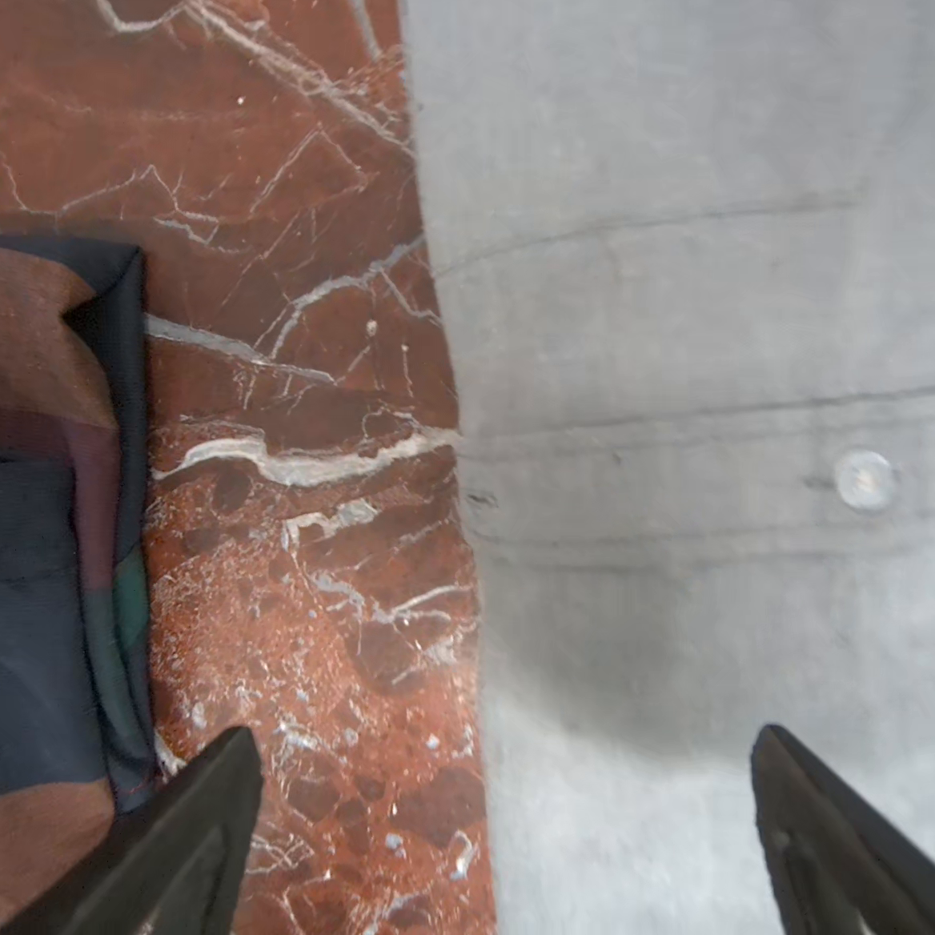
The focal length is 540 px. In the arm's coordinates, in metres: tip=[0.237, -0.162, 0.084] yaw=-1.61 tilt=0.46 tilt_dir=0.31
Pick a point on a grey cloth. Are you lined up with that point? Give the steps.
Grey cloth: at (820, 216)
Spot straight below the gripper: (527, 668)
Gap right in the image ≈ 0.060 m
Gap up in the image ≈ 0.094 m
Image right, in the arm's axes = (cos(yaw), sin(yaw)) = (cos(-1.61), sin(-1.61)) = (-0.039, -0.999)
Image up, in the arm's axes = (-sin(yaw), cos(yaw)) = (0.999, -0.039)
Move = gap right × image right + gap up × image up = 0.060 × (-0.039, -0.999) + 0.094 × (0.999, -0.039) = (0.092, -0.064) m
Target = tip + move = (0.237, -0.162) + (0.092, -0.064) = (0.329, -0.226) m
Distance to move = √(0.092² + (-0.064)²) = 0.112 m
Lined up (within 0.02 m)? 0.112 ≥ 0.02, so no
